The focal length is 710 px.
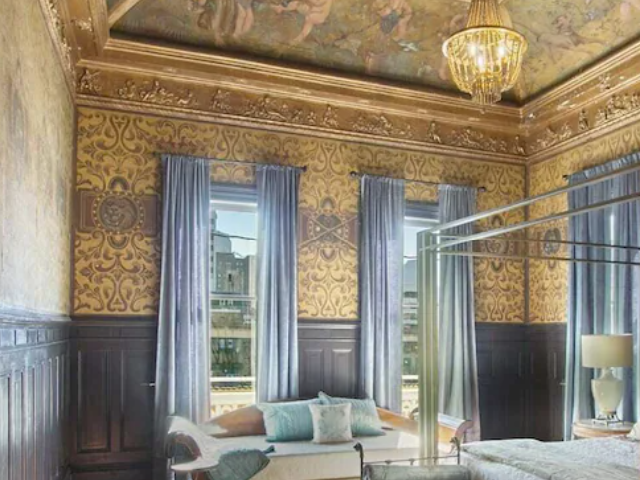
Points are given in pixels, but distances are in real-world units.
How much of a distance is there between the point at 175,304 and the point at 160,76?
206cm

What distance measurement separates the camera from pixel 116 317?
6527 mm

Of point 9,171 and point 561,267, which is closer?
point 9,171

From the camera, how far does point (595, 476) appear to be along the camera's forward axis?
3.37m

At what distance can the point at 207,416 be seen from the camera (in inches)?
254

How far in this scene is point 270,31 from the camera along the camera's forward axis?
675 centimetres

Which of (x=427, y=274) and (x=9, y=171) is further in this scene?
(x=427, y=274)

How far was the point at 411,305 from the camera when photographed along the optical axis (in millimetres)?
7368

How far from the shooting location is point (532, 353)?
7369 mm

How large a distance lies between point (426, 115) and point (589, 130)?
5.46ft

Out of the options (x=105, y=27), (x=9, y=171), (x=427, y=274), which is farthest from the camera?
(x=105, y=27)

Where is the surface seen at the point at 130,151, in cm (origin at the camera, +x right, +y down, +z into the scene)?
(-165, -76, 672)

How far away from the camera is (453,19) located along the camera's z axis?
6.67m

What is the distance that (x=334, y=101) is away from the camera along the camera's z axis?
7.19 metres

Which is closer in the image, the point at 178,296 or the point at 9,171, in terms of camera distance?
the point at 9,171

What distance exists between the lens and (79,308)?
6464 mm

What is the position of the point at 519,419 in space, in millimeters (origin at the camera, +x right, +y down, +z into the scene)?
(2162, 1944, 7309)

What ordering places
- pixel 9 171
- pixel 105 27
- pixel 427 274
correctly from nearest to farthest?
pixel 9 171, pixel 427 274, pixel 105 27

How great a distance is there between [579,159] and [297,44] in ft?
9.60

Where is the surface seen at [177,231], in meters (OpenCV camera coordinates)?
(-1.25, -0.06, 6.60)

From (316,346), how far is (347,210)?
1400mm

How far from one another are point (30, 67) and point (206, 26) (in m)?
2.78

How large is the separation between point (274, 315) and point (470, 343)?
2043 millimetres
